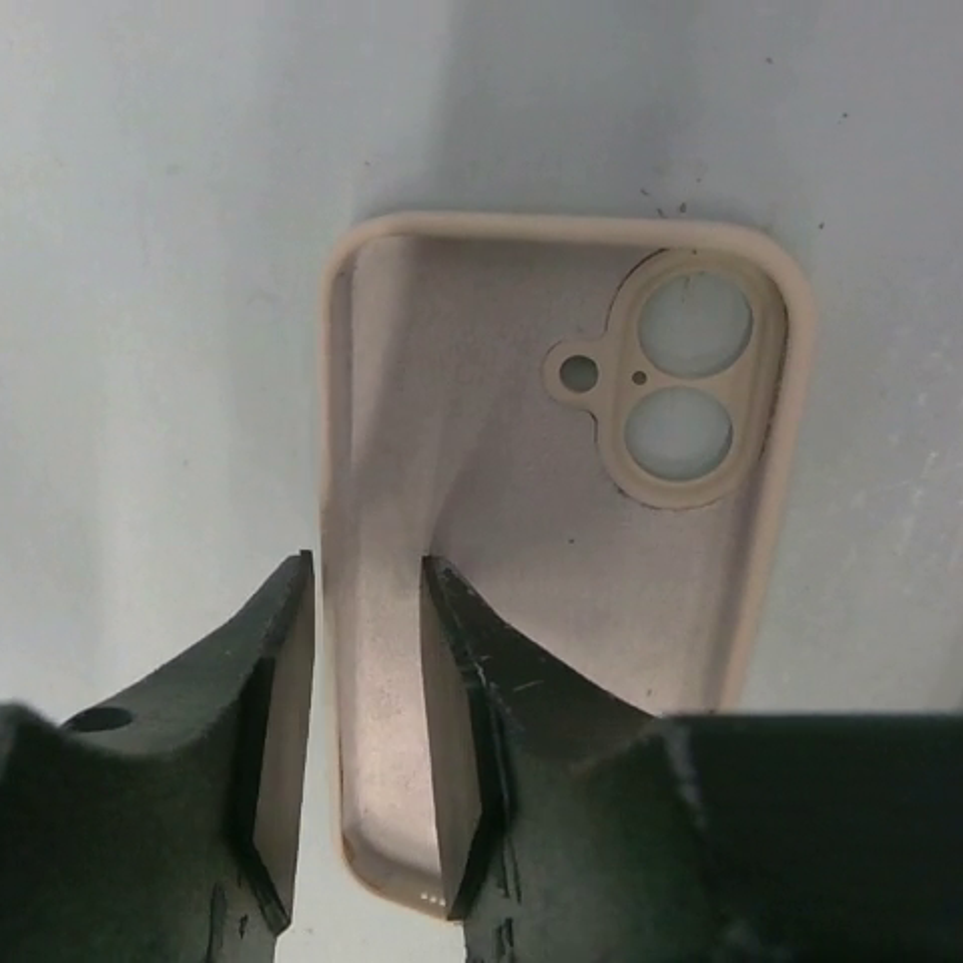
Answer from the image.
am I lined up on the beige case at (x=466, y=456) to within 1.3 centimetres No.
Tell me the distance from the viewpoint to the beige case. 14.1 centimetres.
